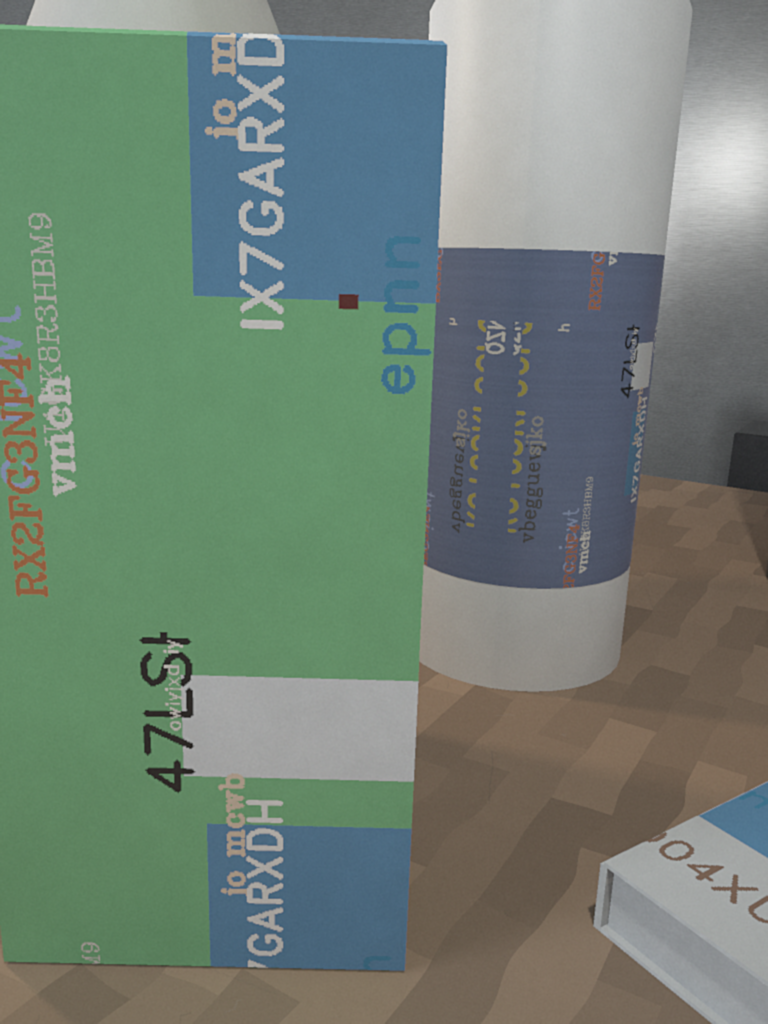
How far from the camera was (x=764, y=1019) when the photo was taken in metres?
0.173

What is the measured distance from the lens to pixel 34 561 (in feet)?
0.546

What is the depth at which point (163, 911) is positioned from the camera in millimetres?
188

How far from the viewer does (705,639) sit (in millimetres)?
375

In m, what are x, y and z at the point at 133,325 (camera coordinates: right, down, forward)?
(-0.044, -0.033, 0.155)

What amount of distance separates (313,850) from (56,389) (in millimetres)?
105

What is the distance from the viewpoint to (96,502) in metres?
0.163

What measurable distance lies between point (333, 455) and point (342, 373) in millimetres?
15

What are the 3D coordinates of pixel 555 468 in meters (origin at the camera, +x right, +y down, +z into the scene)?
(0.058, -0.015, 0.301)

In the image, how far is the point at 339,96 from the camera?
145 millimetres

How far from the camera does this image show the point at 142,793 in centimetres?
18.0

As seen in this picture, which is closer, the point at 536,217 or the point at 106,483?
the point at 106,483

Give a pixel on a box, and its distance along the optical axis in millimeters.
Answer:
(213, 491), 163 millimeters

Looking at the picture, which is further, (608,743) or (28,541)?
(608,743)

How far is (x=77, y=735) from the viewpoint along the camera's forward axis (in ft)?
0.579

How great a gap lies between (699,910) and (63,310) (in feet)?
0.575

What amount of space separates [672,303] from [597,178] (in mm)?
2318

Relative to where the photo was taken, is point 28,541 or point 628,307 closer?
point 28,541
